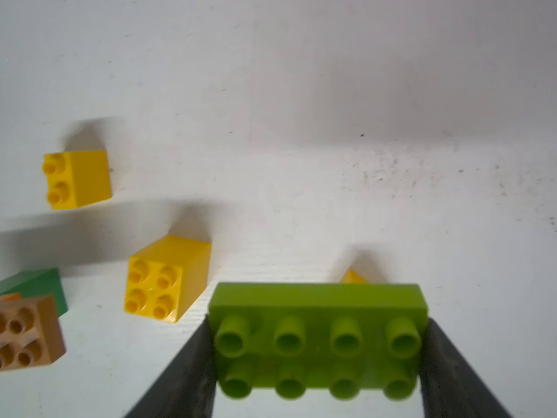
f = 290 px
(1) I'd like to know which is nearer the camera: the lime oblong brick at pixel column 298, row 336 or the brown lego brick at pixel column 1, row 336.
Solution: the lime oblong brick
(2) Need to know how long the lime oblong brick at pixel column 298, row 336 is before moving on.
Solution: about 5.6 centimeters
